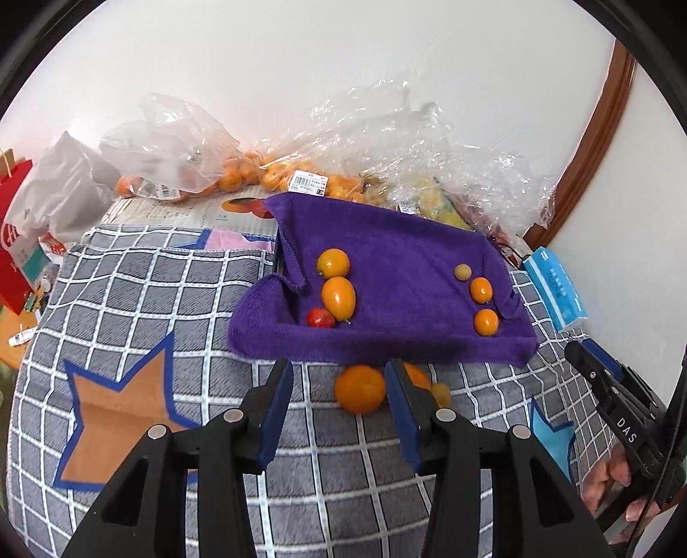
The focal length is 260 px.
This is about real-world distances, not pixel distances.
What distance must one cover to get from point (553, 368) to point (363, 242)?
1.088 ft

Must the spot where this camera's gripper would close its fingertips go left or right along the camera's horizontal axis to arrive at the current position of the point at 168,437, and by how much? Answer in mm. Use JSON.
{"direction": "left", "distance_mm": 53}

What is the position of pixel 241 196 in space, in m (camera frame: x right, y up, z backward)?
(-0.145, 0.153, -0.357)

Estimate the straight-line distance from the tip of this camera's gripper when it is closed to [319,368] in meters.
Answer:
0.095

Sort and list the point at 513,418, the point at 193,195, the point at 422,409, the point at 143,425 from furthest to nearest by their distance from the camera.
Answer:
the point at 193,195
the point at 513,418
the point at 143,425
the point at 422,409

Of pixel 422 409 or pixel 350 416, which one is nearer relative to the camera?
pixel 422 409

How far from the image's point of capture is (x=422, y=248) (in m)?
0.370

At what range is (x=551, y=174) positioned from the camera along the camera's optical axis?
46.0 centimetres

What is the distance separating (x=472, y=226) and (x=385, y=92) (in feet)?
0.876

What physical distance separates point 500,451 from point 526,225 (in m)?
0.641

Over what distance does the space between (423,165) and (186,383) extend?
1.414 feet

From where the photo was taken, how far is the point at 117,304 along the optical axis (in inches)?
7.64

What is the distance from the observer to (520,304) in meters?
0.307

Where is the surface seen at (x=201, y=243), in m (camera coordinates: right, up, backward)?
(-0.159, 0.064, -0.272)

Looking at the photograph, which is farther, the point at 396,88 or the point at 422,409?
the point at 396,88

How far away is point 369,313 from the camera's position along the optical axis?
0.888 ft

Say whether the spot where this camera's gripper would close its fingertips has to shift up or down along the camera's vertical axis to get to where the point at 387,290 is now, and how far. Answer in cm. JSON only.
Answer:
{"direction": "up", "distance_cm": 4.3}

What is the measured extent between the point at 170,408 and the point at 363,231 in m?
0.307

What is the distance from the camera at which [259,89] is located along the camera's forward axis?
0.312 meters

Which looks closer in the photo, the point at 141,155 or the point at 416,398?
the point at 416,398

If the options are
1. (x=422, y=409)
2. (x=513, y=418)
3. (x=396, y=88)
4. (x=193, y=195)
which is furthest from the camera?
(x=193, y=195)

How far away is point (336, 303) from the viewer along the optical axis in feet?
0.790

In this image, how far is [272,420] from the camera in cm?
8.1

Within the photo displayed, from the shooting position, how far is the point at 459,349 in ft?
0.798

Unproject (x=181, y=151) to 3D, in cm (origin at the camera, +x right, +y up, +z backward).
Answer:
(-16.7, 15.6, -21.2)

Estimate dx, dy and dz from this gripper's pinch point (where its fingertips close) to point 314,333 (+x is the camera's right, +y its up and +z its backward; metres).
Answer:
(-0.018, 0.007, -0.073)

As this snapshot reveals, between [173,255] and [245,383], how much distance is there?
170mm
